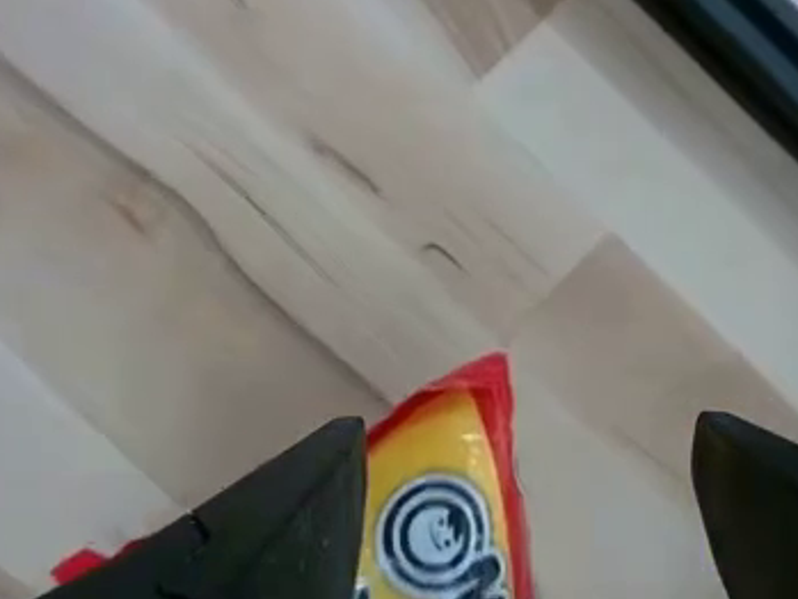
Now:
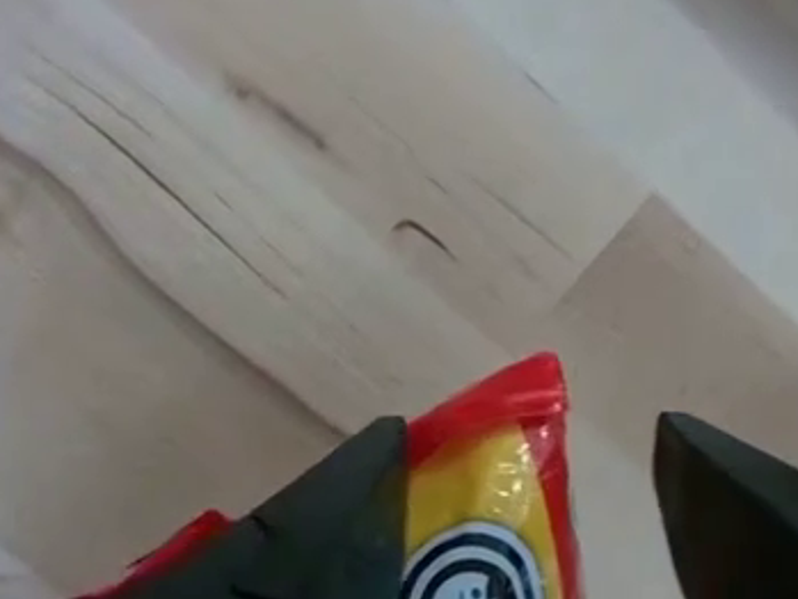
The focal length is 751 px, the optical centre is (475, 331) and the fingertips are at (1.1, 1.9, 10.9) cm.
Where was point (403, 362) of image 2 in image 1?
[422, 342]
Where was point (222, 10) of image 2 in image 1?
[310, 94]
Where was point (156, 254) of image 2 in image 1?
[253, 259]
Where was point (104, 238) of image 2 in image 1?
[217, 246]
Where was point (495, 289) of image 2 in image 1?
[492, 294]
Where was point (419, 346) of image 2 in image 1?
[434, 331]
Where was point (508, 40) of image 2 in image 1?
[510, 121]
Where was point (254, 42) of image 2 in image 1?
[331, 116]
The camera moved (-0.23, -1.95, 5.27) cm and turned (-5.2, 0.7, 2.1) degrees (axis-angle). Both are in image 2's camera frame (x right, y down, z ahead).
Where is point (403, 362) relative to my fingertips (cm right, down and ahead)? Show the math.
In image 1: (422, 342)
Lens distortion: small
Without the rotation = (422, 342) rotated by (5.2, -0.7, -2.1) degrees = (412, 276)
Shift in y = 276 - 362 = -86 px
Pixels from centre = 276 - 331 = -55 px
Depth = (focal length * move down - pixels from centre * move ahead) / shift = (751 * (-1.95) - (-55) * 5.27) / (-86) = (-1464.45 - (-289.85)) / (-86) = -1174.6 / (-86) = 13.7 cm
Right of the camera = (x - centre x) * depth / focal length = (403 - 475) * 13.7 / 751 = -1.3 cm
Down from the camera = (y - centre y) * depth / focal length = (362 - 331) * 13.7 / 751 = 0.6 cm
Offset = (right, down, depth) - fingertips = (-1.3, 0.6, 13.7) - (1.1, 1.9, 10.9) = (-2.4, -1.3, 2.8) cm
Between the fingers? no
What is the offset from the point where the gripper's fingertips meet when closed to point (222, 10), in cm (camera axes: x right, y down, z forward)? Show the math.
In image 1: (310, 94)
Lens distortion: small
Without the rotation = (310, 94) rotated by (5.2, -0.7, -2.1) degrees = (284, 23)
Shift in x = 284 - 222 = 62 px
Pixels from centre = 284 - 475 = -191 px
Depth = (focal length * move right - pixels from centre * move ahead) / shift = (751 * (-0.23) - (-191) * 5.27) / 62 = (-172.73 - (-1006.57)) / 62 = 833.84 / 62 = 13.4 cm
Right of the camera = (x - centre x) * depth / focal length = (222 - 475) * 13.4 / 751 = -4.5 cm
Down from the camera = (y - centre y) * depth / focal length = (10 - 331) * 13.4 / 751 = -5.7 cm
Offset = (right, down, depth) - fingertips = (-4.5, -5.7, 13.4) - (1.1, 1.9, 10.9) = (-5.6, -7.6, 2.5) cm
Between the fingers? no
